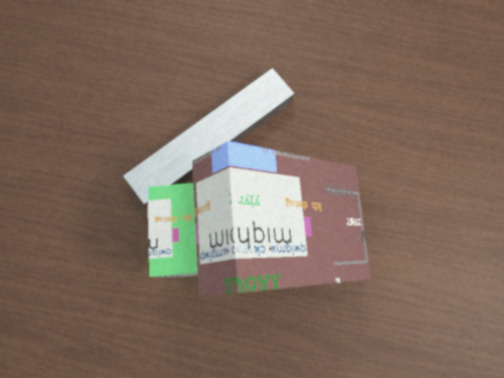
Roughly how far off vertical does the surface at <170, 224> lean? 90 degrees
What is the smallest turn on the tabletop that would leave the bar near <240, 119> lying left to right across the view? 38 degrees
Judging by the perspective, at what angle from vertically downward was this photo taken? 13 degrees
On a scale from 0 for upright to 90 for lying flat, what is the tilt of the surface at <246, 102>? 90 degrees
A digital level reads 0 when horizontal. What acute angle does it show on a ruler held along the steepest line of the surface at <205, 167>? 50 degrees
